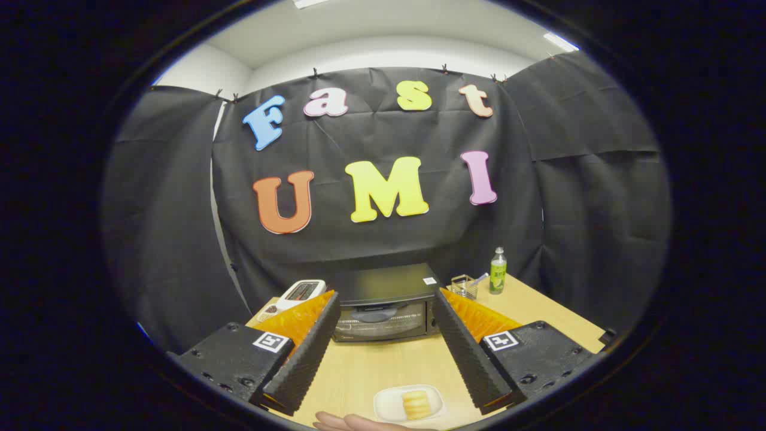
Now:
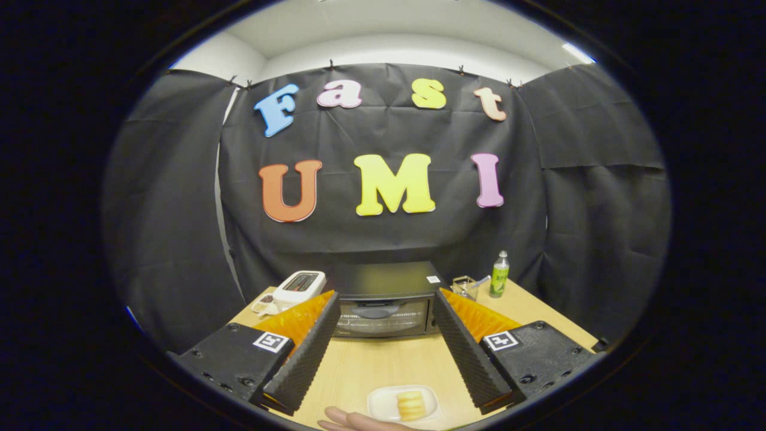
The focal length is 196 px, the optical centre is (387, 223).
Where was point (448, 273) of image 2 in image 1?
[447, 273]
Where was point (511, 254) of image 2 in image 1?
[509, 250]
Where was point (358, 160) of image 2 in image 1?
[349, 167]
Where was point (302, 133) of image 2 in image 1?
[292, 144]
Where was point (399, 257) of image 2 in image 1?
[397, 261]
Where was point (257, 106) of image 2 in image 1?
[246, 120]
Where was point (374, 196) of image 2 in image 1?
[367, 202]
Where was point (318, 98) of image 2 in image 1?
[304, 108]
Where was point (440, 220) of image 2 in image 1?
[435, 221]
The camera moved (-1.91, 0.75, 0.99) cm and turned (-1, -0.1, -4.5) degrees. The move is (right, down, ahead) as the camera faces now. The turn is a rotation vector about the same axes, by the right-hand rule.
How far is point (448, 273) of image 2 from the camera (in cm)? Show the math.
In image 1: (447, 273)
Lens distortion: too large to triangulate
Depth by eye ≈ 85.9 cm
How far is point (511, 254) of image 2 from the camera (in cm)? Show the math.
In image 1: (509, 250)
Lens distortion: too large to triangulate
Depth by eye ≈ 88.8 cm
